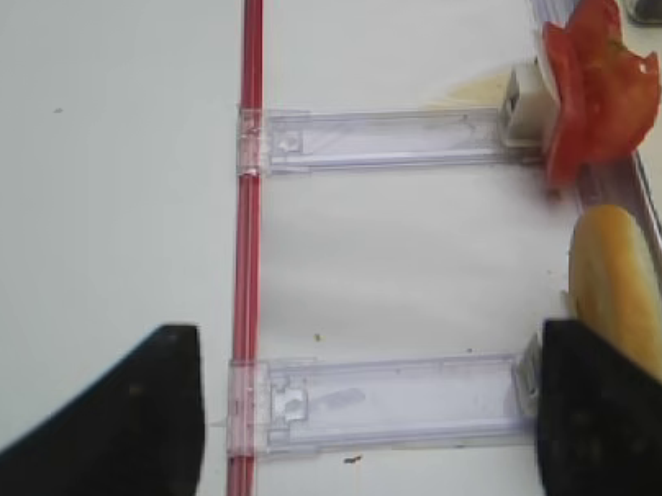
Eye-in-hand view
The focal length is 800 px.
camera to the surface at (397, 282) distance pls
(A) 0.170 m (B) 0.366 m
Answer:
B
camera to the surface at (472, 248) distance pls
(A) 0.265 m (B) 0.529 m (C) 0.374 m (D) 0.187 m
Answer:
C
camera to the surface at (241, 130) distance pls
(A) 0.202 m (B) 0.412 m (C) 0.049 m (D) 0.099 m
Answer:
B
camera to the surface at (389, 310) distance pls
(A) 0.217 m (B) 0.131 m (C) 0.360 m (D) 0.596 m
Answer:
C
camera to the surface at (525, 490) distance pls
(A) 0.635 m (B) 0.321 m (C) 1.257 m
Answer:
B
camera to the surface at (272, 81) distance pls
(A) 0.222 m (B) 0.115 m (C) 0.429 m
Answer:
C
